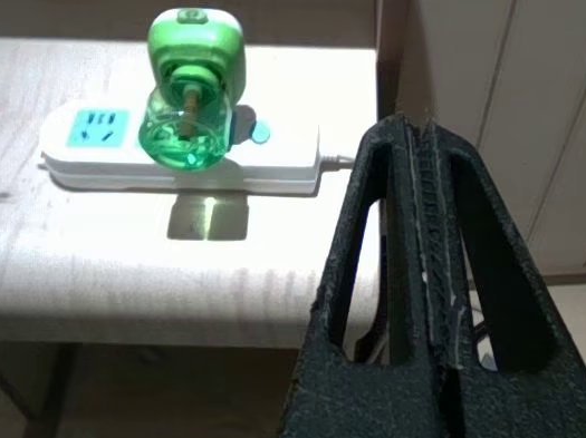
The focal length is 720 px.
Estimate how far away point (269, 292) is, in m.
0.389
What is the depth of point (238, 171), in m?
0.421
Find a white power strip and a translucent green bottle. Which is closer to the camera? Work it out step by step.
White power strip: pixel (95, 156), depth ≈ 41.8 cm
Translucent green bottle: pixel (194, 33), depth ≈ 37.1 cm
Compare the depths: 37.1 < 41.8
Closer to the camera: translucent green bottle
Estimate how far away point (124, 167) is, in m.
0.420
